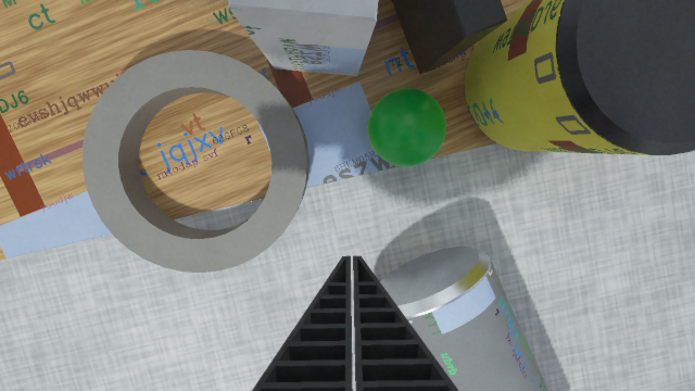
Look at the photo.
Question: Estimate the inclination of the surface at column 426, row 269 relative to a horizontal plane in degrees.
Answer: 90

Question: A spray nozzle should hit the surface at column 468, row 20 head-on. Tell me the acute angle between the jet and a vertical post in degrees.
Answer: 0

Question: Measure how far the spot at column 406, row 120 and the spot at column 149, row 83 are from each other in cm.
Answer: 12.6

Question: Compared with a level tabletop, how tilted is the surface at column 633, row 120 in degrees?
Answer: 0

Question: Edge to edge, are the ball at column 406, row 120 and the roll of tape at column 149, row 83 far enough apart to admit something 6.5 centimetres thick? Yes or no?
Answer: no

